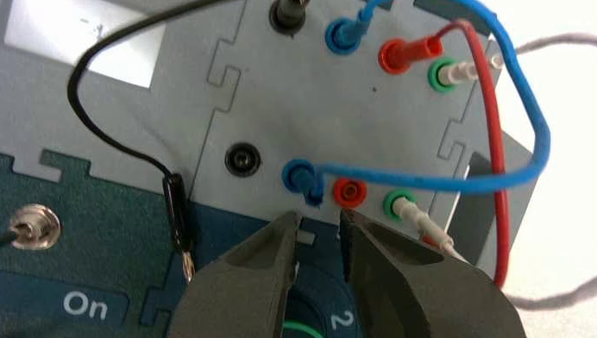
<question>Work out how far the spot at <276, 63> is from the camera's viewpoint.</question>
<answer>5.5 inches</answer>
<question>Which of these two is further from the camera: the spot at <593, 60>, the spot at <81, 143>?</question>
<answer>the spot at <593, 60></answer>
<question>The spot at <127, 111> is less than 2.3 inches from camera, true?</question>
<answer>no</answer>
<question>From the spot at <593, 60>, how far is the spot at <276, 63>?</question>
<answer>6.0 inches</answer>
